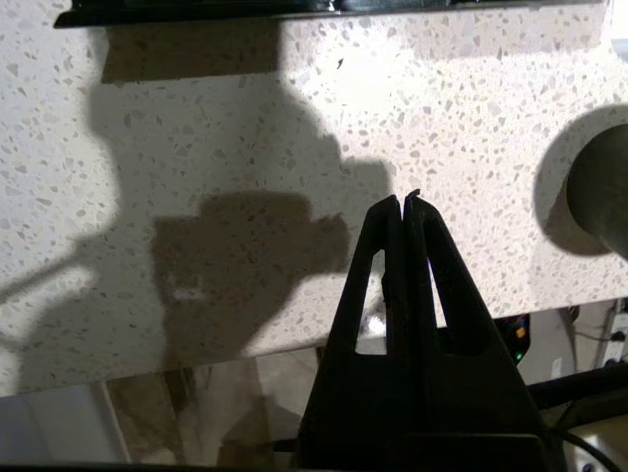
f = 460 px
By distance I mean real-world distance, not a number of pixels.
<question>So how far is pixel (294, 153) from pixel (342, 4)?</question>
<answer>About 72 mm.</answer>
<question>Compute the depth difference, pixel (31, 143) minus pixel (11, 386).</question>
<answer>About -42 mm.</answer>
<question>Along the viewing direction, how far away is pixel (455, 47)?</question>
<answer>About 201 mm.</answer>
